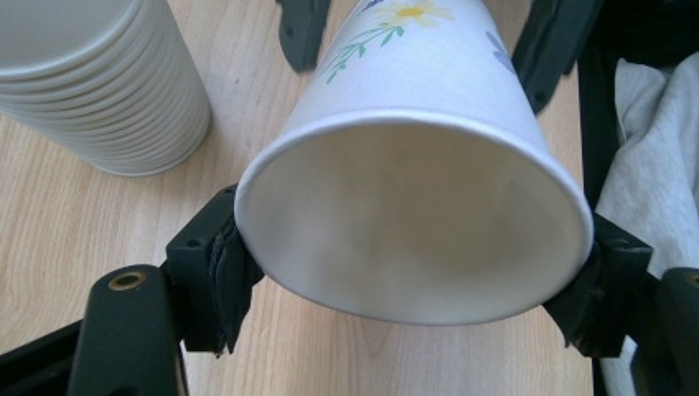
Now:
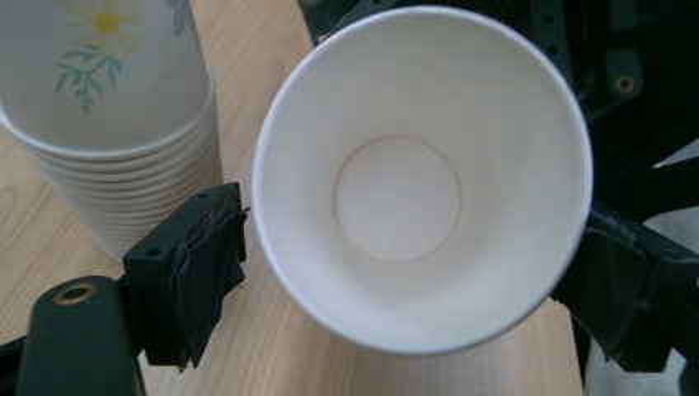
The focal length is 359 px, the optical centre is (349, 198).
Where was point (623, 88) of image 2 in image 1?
moved
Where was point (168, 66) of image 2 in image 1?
out of view
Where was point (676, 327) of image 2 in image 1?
on the gripper
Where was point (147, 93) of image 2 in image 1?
out of view
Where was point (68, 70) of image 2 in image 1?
out of view
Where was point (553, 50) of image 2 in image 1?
moved
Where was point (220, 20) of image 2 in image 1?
out of view
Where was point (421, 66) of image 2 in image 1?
out of view
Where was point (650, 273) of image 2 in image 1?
on the gripper
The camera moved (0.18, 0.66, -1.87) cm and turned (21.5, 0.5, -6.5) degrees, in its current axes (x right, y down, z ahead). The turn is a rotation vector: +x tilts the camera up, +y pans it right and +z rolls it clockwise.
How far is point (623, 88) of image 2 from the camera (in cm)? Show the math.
Same point in image 1: it moved, so can't triangulate
Estimated depth ≈ 11.5 cm
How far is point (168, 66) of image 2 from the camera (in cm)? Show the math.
Same point in image 1: out of view, so can't triangulate
Estimated depth ≈ 11.5 cm
